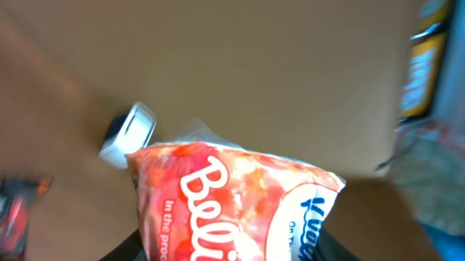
1. In which lateral direction, left or right, does the red-and-white packet at (269, 199) sit relative to the gripper?
right
2. Say whether I should move up or down, in my camera's view, to point at the red-and-white packet at (269, 199).
up
